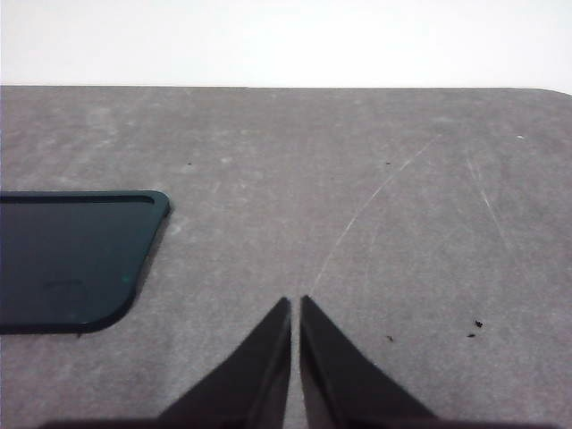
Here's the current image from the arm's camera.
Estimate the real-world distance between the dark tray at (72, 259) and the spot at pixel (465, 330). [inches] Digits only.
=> 11.2
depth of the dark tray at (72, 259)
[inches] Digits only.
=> 12.1
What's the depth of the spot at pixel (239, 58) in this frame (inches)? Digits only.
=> 25.7
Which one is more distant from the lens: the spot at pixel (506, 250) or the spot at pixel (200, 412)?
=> spot at pixel (506, 250)
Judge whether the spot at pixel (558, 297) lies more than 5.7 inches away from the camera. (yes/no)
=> yes
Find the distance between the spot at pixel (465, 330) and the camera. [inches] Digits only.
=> 10.3
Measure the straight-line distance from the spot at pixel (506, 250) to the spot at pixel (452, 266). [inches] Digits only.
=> 2.2
